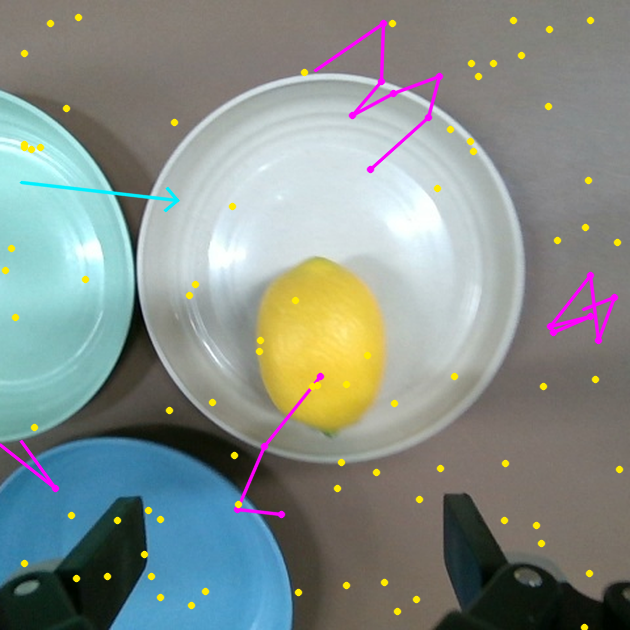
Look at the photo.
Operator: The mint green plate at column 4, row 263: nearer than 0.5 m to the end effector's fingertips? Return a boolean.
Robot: true
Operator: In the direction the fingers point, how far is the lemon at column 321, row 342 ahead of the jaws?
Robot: 0.06 m
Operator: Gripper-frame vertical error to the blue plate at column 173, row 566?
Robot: 0.10 m down
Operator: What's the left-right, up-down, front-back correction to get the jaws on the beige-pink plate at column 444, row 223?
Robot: 0.07 m right, then 0.10 m up, then 0.11 m forward
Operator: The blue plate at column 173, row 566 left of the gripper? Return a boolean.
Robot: true
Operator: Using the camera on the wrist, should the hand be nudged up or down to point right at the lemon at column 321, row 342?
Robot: up
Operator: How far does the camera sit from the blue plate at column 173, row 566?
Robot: 0.29 m
